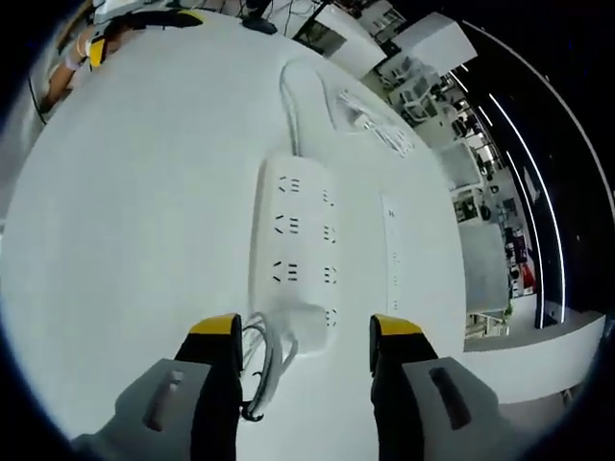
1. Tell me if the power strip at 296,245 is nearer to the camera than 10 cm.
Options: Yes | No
No
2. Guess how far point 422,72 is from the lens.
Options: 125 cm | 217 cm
217 cm
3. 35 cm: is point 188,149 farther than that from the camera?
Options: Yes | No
No
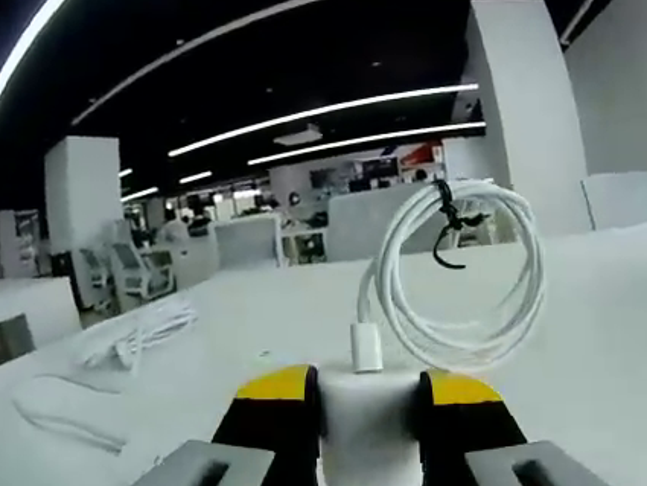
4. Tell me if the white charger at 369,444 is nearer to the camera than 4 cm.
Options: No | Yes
No
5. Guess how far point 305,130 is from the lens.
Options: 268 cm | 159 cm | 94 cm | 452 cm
452 cm
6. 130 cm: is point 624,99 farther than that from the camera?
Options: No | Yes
Yes
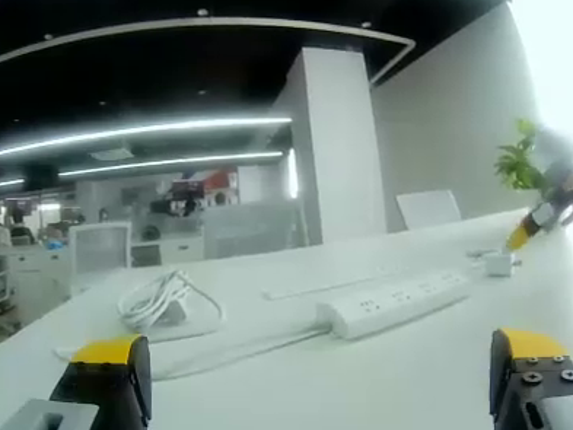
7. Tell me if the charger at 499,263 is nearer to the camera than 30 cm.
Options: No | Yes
No
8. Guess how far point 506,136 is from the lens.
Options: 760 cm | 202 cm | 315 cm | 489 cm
202 cm
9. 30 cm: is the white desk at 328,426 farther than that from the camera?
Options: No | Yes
No
